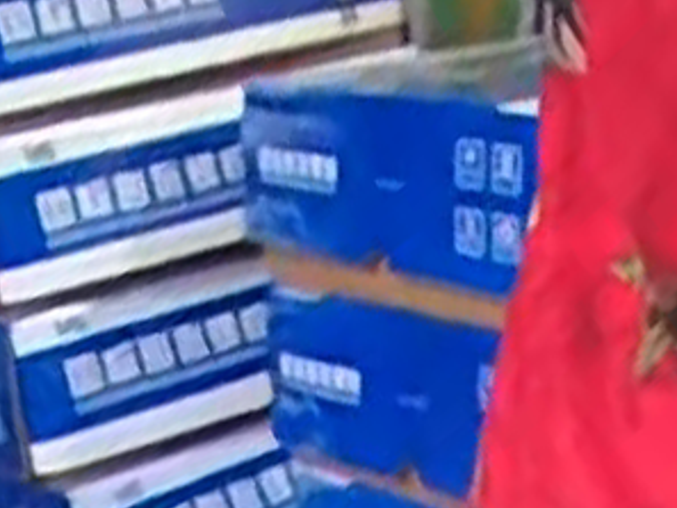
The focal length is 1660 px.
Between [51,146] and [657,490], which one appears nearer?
[657,490]

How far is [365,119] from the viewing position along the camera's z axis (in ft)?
3.669

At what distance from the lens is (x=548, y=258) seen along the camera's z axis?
27.6 cm

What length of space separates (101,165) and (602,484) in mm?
868

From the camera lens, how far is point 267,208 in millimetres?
1129

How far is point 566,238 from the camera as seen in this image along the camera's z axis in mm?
275

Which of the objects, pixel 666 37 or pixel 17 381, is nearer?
pixel 666 37

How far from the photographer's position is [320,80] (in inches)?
45.35

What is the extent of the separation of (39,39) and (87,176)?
4.13 inches

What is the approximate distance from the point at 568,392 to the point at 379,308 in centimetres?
81.8

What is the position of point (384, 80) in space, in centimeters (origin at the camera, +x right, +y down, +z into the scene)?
(3.1, -11.9, 114.7)

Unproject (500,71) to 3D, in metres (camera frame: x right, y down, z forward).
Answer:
(0.101, -0.115, 1.057)

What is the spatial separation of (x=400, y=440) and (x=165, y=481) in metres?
0.206

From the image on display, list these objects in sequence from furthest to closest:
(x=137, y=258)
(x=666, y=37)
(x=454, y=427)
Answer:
(x=137, y=258)
(x=454, y=427)
(x=666, y=37)

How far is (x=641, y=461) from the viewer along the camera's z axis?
27.2 centimetres

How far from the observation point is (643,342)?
0.878 ft

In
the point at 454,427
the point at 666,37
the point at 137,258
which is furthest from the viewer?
the point at 137,258

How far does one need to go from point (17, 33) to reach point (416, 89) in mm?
271

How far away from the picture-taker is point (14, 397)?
1115 mm

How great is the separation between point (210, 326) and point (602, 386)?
0.919 meters

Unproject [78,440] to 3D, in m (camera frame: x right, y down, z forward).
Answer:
(-0.181, 0.131, 1.145)

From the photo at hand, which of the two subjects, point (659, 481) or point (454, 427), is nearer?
point (659, 481)

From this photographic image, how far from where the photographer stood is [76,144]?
110.0 centimetres
